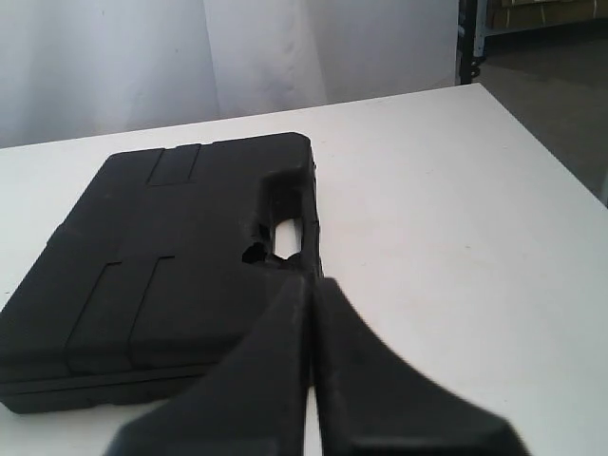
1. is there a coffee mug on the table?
no, there's no mug on the table.
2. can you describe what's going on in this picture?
a flat black plastic case with a handle cutout is lying on a white tabletop, with a pale upright panel behind it. a dark, blurry part of the gripper pokes in from the bottom of the view.
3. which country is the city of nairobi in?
nairobi is in kenya.
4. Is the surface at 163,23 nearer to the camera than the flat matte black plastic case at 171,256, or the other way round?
flat matte black plastic case at 171,256
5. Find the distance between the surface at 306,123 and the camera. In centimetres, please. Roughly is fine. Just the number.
63
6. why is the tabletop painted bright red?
it isn't red, the tabletop is white.
